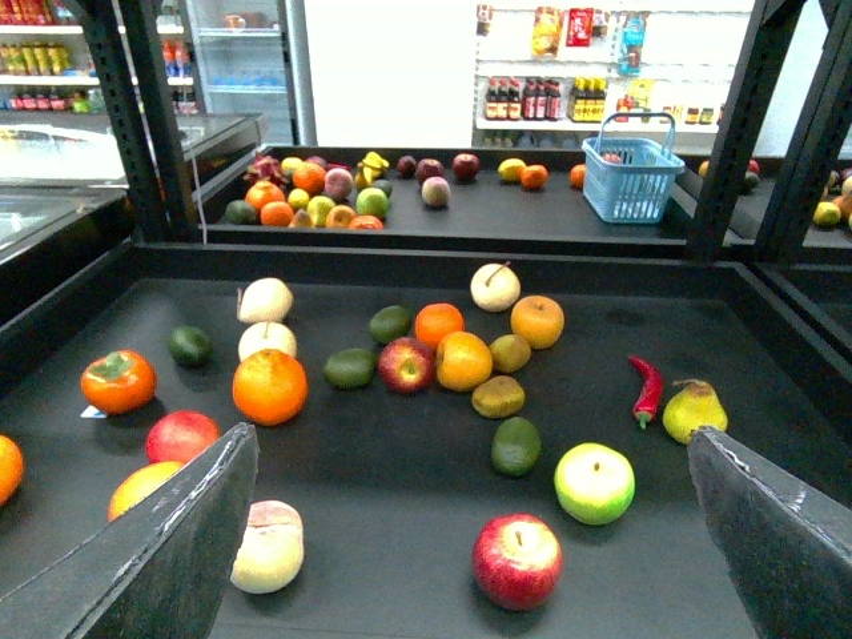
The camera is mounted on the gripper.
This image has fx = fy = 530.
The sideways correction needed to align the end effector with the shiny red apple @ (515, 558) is 0.072 meters to the right.
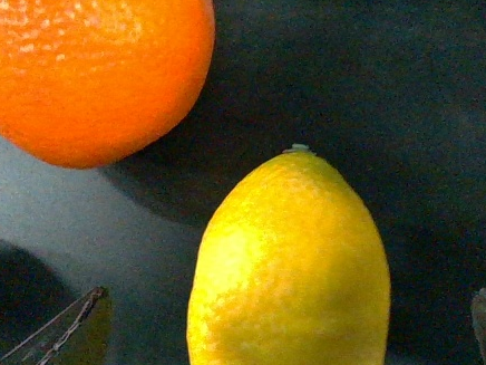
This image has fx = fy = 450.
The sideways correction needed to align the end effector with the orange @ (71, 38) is 0.050 meters to the left.
